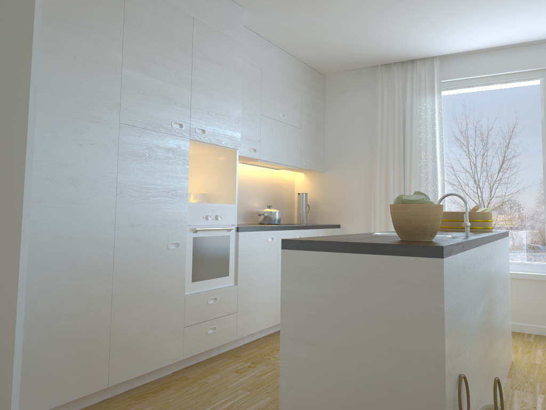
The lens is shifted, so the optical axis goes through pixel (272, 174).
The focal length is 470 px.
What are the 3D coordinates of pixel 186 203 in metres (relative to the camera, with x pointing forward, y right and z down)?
(3.14, -0.58, 0.19)

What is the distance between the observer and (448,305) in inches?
60.9

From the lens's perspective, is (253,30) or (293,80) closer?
(253,30)

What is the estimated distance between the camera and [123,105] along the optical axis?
107 inches

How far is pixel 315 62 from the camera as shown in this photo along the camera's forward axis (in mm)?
5117

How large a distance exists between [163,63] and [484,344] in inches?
94.7

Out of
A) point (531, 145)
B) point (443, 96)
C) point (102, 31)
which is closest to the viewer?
point (102, 31)

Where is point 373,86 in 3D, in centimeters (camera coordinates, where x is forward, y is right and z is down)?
(530, 113, -99)

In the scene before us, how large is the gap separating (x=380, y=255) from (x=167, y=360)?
6.23 feet

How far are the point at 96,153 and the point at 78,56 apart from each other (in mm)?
512

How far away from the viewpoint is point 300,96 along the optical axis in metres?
5.06

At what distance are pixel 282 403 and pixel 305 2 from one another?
294 cm

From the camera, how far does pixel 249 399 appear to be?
2.67 m

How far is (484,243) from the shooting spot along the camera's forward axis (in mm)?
2359

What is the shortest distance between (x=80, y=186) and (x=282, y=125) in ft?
8.39

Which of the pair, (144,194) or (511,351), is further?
(511,351)

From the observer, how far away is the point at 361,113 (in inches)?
210

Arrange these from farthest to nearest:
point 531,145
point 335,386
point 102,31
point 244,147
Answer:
point 531,145
point 244,147
point 102,31
point 335,386

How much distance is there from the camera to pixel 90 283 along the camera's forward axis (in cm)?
248

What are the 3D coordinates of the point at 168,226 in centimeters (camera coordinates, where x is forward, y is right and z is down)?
(299, -66, 33)

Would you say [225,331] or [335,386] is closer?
[335,386]

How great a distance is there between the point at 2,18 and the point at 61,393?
1835 mm

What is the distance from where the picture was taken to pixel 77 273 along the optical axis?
242 centimetres
